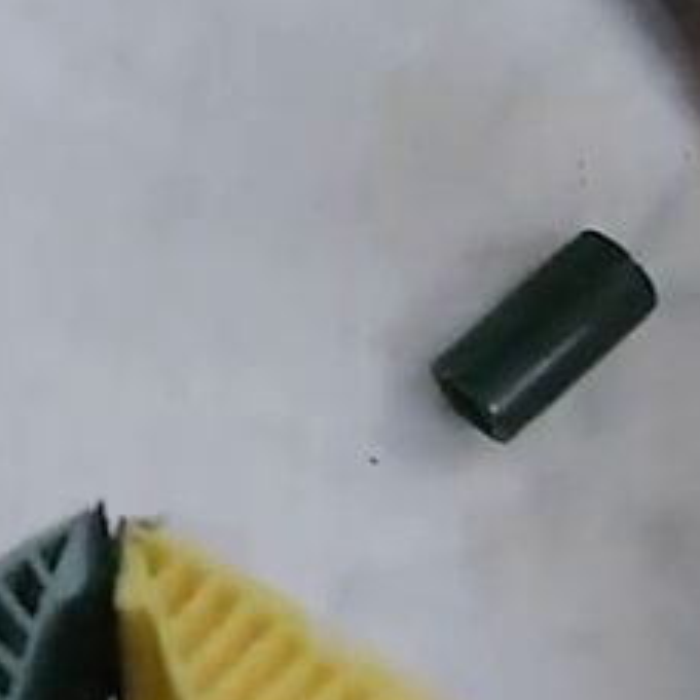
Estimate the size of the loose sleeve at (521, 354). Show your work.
Real size ~ 3.7 cm
Edges: (456, 414), (630, 257)
Apparent size = sqrt((630 - 456)**2 + (414 - 257)**2) = 234 px
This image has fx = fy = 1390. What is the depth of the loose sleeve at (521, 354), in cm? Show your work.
Distance = focal length * real size / apparent size = 1390 * 3.7 / 234 = 22.0 cm
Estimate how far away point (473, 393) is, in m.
0.22
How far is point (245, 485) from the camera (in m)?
0.23
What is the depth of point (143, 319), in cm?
23.1
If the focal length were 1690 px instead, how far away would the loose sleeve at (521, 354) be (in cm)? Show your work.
Distance = focal length * real size / apparent size = 1690 * 3.7 / 234 = 26.7 cm
